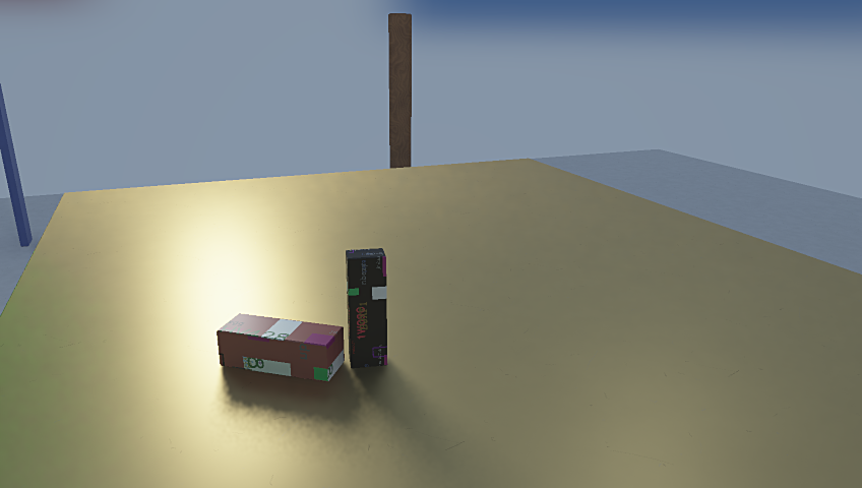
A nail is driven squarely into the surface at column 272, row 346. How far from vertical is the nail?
90°

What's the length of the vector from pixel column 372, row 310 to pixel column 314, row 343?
53 millimetres

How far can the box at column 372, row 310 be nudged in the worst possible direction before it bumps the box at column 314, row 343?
4 millimetres

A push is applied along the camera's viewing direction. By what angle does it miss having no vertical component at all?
19°

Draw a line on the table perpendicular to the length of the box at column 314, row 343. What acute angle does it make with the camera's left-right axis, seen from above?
76°

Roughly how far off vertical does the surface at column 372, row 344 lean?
0°

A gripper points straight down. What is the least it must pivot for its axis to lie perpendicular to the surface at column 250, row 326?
0°

